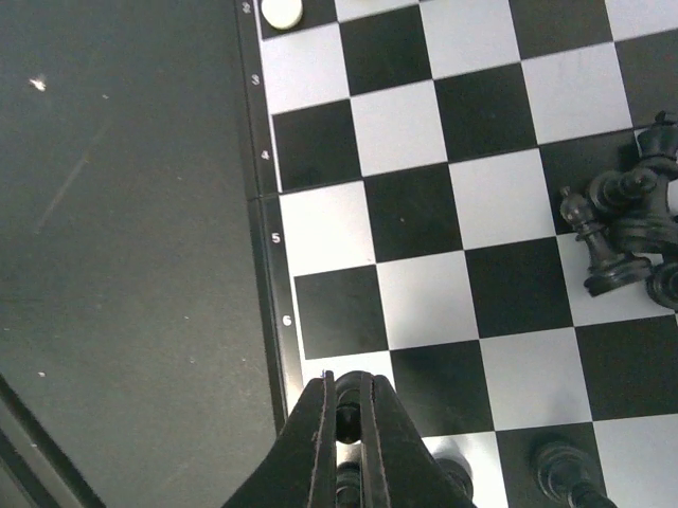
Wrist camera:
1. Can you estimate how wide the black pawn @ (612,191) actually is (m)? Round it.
~0.02 meters
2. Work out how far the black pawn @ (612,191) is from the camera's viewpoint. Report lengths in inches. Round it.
~5 inches
